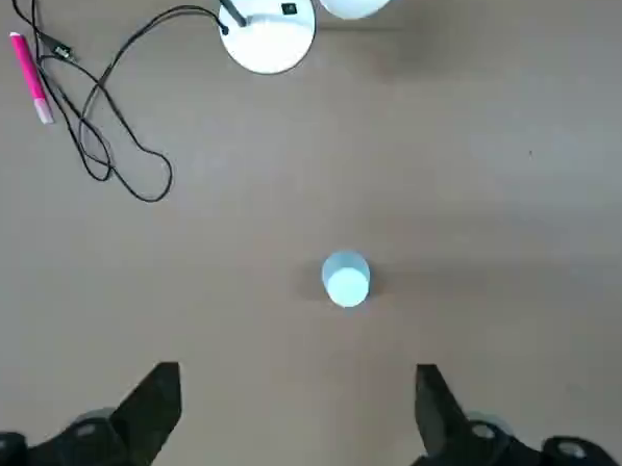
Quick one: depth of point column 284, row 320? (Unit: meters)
0.658m
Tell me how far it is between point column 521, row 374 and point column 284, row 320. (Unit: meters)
0.402m
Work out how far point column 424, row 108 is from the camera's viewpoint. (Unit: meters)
0.603m
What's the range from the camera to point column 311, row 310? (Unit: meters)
0.654m
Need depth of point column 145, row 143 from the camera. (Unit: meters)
0.628m
